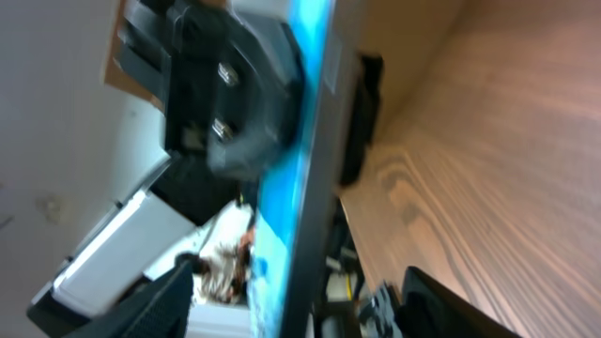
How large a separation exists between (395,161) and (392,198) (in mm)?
98

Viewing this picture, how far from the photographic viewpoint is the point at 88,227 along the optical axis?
9.005ft

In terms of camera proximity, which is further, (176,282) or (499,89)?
(499,89)

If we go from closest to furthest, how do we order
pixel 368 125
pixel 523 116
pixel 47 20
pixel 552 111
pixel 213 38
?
1. pixel 213 38
2. pixel 368 125
3. pixel 552 111
4. pixel 523 116
5. pixel 47 20

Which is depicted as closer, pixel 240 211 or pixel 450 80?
pixel 450 80

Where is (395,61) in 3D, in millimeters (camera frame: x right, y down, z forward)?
(249, -271, 769)

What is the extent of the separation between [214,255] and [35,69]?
78.63 inches

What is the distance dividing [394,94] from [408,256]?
0.45 m

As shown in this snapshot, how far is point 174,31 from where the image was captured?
0.405ft

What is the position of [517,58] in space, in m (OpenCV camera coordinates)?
(0.353, -0.176, 0.483)

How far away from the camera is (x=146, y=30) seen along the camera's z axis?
0.639 ft

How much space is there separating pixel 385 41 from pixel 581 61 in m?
0.43

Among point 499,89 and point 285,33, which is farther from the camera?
point 499,89

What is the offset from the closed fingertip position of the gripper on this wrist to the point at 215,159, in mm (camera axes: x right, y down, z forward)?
(-33, -39, 28)

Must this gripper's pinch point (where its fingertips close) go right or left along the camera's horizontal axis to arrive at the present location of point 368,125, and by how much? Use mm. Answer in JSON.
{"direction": "right", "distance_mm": 36}

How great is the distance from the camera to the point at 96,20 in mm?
2275

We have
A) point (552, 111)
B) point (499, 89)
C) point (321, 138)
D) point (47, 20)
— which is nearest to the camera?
point (321, 138)

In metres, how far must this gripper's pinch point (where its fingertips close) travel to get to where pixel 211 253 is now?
2.63

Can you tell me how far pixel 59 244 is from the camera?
9.019ft

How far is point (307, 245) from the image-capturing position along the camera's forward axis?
62 mm

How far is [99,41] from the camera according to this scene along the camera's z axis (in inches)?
91.23

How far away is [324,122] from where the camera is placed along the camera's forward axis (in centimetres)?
6.2

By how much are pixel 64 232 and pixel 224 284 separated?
5.255 ft

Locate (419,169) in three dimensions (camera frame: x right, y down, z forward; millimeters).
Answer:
(243, 2, 606)

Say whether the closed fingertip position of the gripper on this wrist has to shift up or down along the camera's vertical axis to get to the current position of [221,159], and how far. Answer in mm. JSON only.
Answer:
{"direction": "up", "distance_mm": 38}

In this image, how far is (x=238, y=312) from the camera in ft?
1.23

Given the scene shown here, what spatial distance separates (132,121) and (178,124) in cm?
275.5
